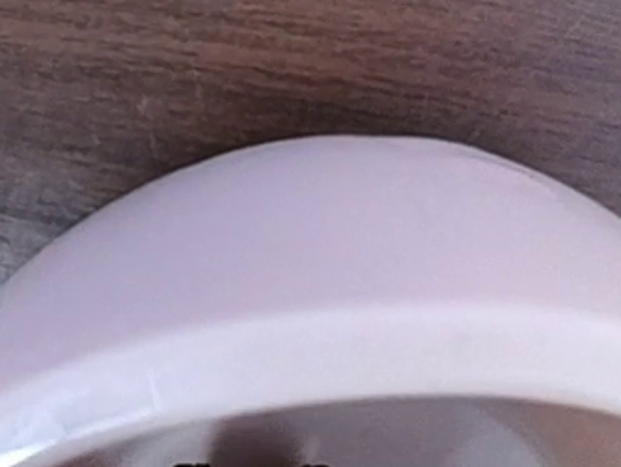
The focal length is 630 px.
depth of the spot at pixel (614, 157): 10 cm.
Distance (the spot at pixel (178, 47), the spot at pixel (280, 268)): 5 cm.
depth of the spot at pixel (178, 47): 10 cm.
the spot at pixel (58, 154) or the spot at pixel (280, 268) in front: The spot at pixel (280, 268).
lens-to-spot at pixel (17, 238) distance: 10 cm.
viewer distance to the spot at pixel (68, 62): 9 cm.
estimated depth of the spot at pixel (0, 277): 10 cm.
